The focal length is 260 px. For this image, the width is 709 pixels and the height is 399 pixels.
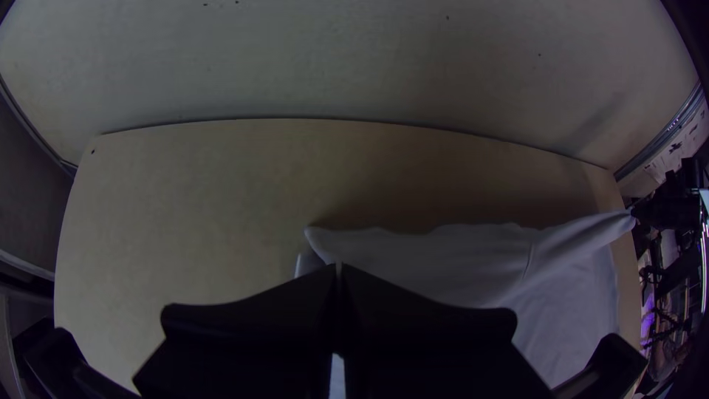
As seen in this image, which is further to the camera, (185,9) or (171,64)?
(171,64)

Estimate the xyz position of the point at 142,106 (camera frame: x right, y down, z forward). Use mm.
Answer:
(-240, -119, 228)

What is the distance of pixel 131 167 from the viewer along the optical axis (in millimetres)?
239

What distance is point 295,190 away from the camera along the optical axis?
0.840 feet

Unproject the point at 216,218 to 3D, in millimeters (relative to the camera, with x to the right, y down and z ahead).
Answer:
(-121, 16, 233)

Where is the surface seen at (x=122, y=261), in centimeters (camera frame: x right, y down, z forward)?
(-22.9, 6.2, 19.3)

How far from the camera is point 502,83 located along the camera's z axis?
250 mm

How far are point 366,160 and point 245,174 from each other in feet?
0.43

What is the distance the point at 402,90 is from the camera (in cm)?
27.0

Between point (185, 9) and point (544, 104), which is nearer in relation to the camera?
point (185, 9)

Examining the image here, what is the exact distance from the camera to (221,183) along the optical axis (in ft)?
0.81

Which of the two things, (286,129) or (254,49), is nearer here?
(254,49)

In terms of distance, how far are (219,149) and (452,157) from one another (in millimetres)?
283

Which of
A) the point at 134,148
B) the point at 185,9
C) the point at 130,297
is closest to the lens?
the point at 185,9

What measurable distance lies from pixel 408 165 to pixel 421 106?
8.3 centimetres

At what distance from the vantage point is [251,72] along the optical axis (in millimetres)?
228

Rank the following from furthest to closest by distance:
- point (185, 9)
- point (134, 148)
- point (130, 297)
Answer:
point (134, 148), point (130, 297), point (185, 9)

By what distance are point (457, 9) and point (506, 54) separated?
3.50 inches

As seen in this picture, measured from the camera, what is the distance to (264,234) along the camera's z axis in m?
0.23

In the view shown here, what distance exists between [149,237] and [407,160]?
11.74 inches

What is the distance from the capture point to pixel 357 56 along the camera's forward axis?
0.741ft

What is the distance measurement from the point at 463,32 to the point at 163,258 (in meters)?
0.38
